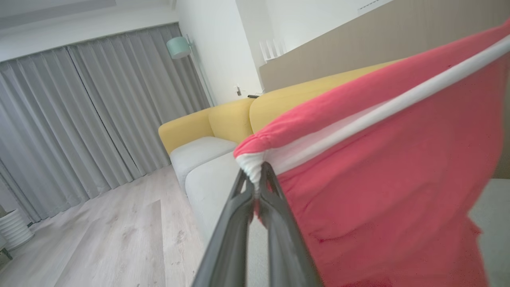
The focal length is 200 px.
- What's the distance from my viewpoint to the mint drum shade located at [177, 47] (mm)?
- Somewhere near 2549 mm.
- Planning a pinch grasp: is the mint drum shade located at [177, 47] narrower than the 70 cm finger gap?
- Yes.
